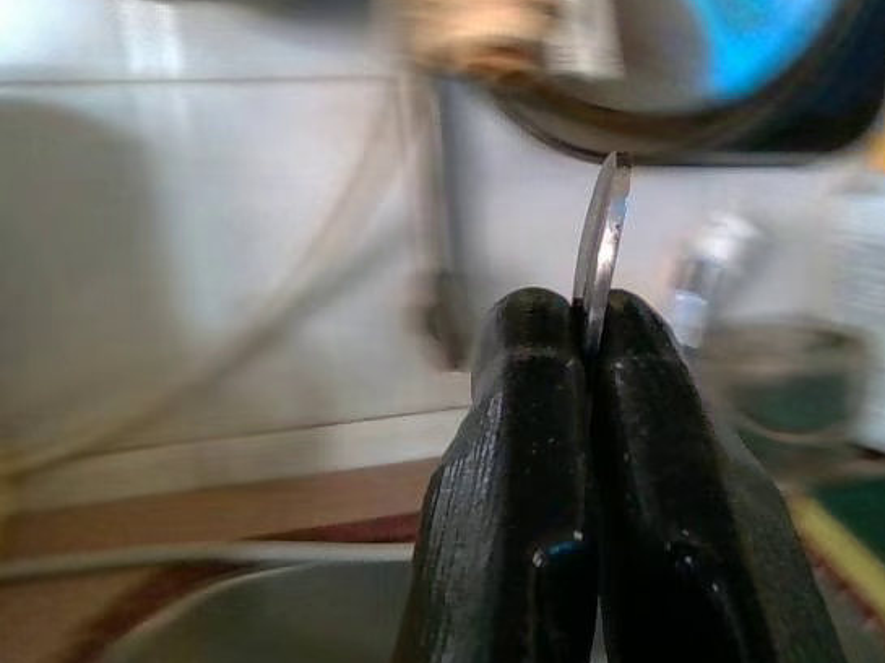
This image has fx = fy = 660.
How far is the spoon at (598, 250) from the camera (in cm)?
8.8
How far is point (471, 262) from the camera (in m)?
0.455
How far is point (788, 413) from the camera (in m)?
0.418
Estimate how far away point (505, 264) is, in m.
0.461
